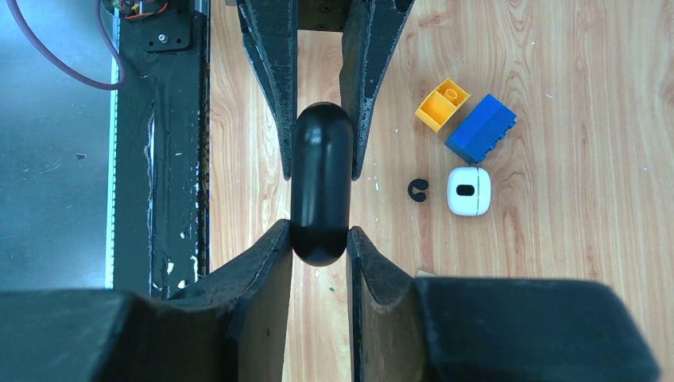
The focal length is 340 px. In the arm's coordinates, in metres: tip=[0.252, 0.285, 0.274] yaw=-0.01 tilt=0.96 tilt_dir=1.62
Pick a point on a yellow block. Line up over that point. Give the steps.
Yellow block: at (447, 95)
Going straight down, the gripper lands at: (320, 230)
Offset right in the picture: about 0.106 m
Offset up in the picture: about 0.132 m
Picture right, in the arm's axes = (cos(yaw), sin(yaw)) = (cos(-0.01), sin(-0.01)) = (1.000, -0.010)
Picture up, in the arm's axes = (-sin(yaw), cos(yaw)) = (0.010, 1.000)
Move = offset right * picture right + offset up * picture up = 0.106 * (1.000, -0.010) + 0.132 * (0.010, 1.000) = (0.107, 0.131) m
Goal = tip + move = (0.252, 0.285) + (0.107, 0.131) = (0.359, 0.416) m
Distance to move = sqrt(0.107^2 + 0.131^2) = 0.169 m
Lined up to begin with (within 0.02 m)? 0.169 >= 0.02, so no
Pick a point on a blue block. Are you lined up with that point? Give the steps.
Blue block: at (474, 139)
Going straight down, the gripper lands at: (320, 230)
Offset right in the picture: about 0.134 m
Offset up in the picture: about 0.087 m
Picture right, in the arm's axes = (cos(yaw), sin(yaw)) = (cos(-0.01), sin(-0.01)) = (1.000, -0.010)
Picture up, in the arm's axes = (-sin(yaw), cos(yaw)) = (0.010, 1.000)
Move = offset right * picture right + offset up * picture up = 0.134 * (1.000, -0.010) + 0.087 * (0.010, 1.000) = (0.135, 0.086) m
Goal = tip + move = (0.252, 0.285) + (0.135, 0.086) = (0.387, 0.371) m
Distance to move = sqrt(0.135^2 + 0.086^2) = 0.160 m
Lined up (within 0.02 m)? 0.160 >= 0.02, so no
